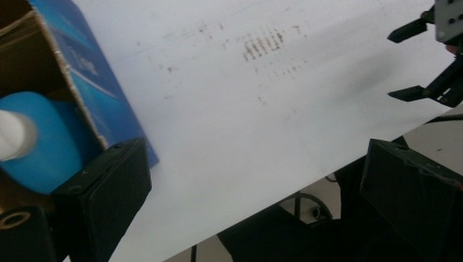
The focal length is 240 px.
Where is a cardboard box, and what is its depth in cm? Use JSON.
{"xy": [37, 59], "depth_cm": 23.2}
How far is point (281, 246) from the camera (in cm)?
47.9
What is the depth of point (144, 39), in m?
0.347
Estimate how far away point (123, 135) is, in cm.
24.6
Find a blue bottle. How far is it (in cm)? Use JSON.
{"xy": [48, 144], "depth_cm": 17.3}
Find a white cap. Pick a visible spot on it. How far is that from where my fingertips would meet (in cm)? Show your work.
Where the fingertips would meet: at (251, 147), depth ≈ 11.4 cm
White cap: at (18, 129), depth ≈ 15.2 cm
Ahead = object depth − fingertip depth = 15.2 − 11.4 = 3.8 cm
Right of the fingertips ≈ -14.8 cm
Down from the fingertips ≈ -0.9 cm
Distance = √(ahead² + right² + down²) = √(3.8² + (-14.8)² + (-0.9)²) = 15.3 cm
